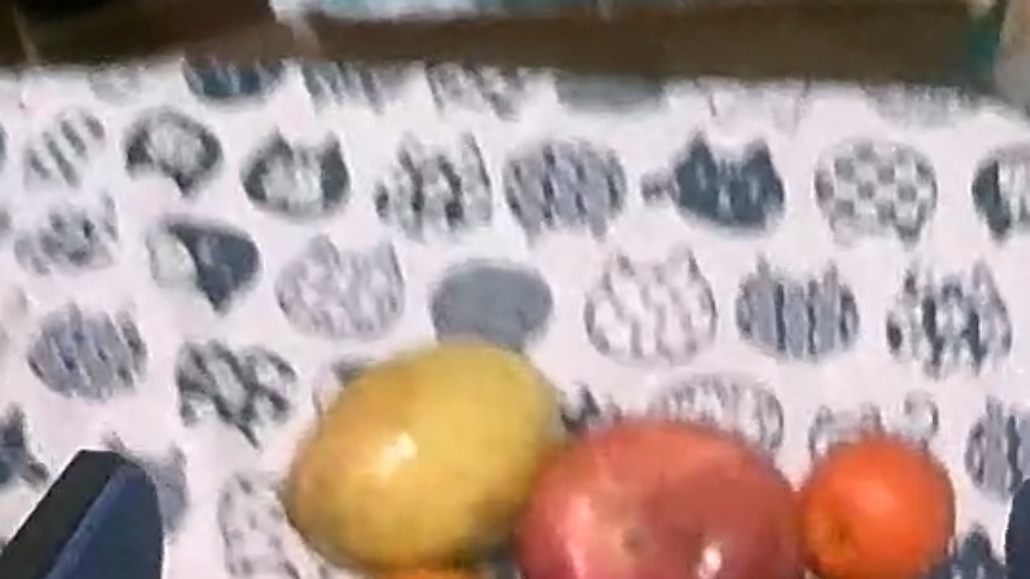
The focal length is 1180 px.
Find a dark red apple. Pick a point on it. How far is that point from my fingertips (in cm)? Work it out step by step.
Where the fingertips would meet: pixel (592, 485), depth ≈ 12.9 cm
Dark red apple: pixel (658, 541), depth ≈ 27.6 cm
Forward = object depth - fingertip depth = 27.6 - 12.9 = 14.7 cm
Right of the fingertips ≈ 1.7 cm
Down from the fingertips ≈ 5.6 cm
Straight-line distance = sqrt(forward^2 + right^2 + down^2) = sqrt(14.7^2 + 1.7^2 + 5.6^2) = 15.8 cm
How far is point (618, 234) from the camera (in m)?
0.389
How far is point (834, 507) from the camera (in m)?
0.300
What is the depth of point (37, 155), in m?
0.431
